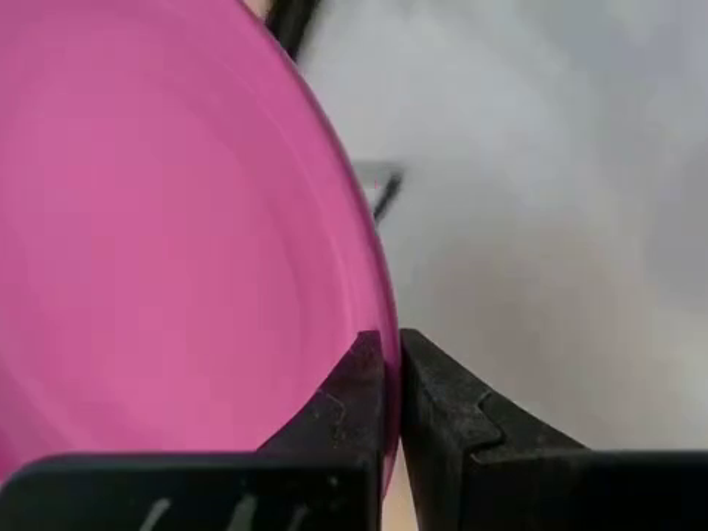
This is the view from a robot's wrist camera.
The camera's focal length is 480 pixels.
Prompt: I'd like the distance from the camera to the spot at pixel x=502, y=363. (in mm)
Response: Approx. 372mm

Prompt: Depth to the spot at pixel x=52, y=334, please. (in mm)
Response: Approx. 175mm

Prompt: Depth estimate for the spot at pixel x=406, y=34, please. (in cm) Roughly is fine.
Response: Approx. 41cm

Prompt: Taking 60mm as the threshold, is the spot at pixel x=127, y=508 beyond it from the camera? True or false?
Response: False

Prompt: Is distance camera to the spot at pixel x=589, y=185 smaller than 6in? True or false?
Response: False

